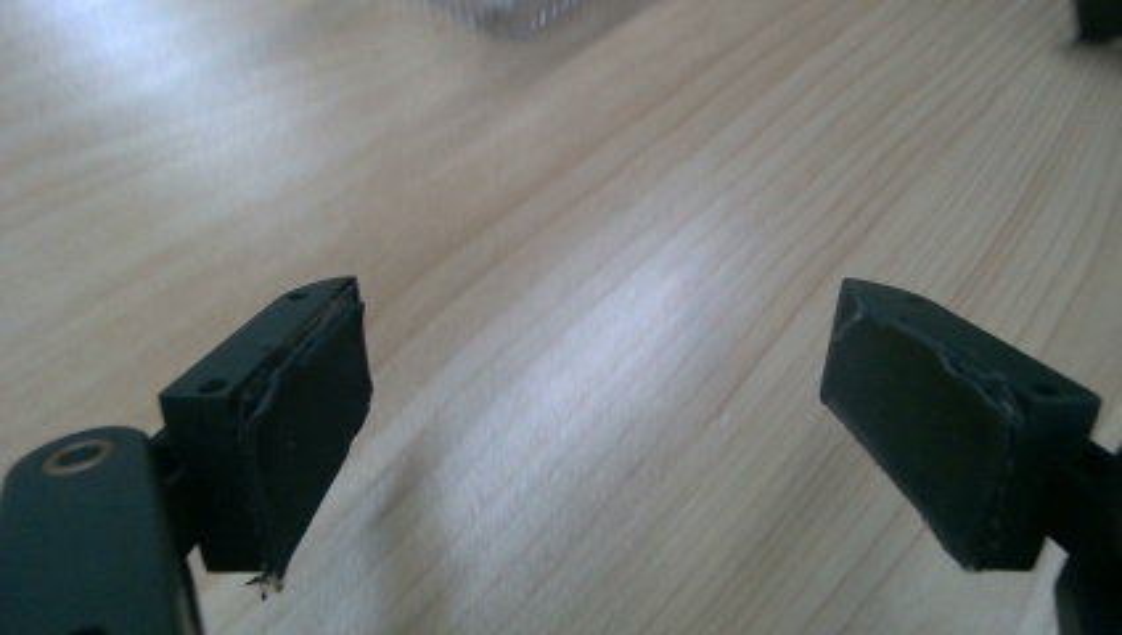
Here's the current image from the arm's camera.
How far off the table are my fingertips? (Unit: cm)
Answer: 2.7 cm
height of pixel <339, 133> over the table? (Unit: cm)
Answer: 0.0 cm
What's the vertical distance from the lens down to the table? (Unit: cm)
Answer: 12.3 cm
